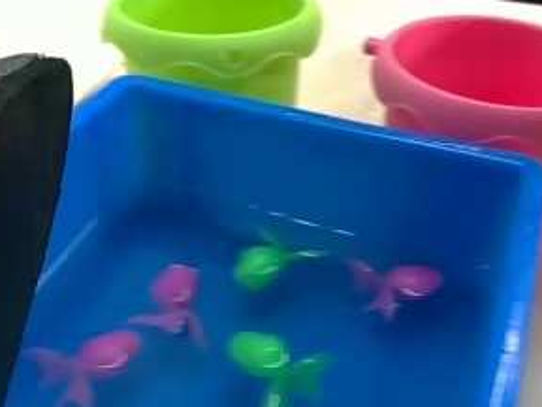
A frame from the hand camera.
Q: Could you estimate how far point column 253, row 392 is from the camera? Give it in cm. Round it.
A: 28 cm
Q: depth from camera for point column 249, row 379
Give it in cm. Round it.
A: 28 cm
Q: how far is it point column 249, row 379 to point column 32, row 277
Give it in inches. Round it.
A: 8 in
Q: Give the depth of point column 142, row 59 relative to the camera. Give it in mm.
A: 353 mm
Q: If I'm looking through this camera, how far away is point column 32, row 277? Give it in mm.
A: 85 mm
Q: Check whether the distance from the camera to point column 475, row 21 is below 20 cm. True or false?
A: false
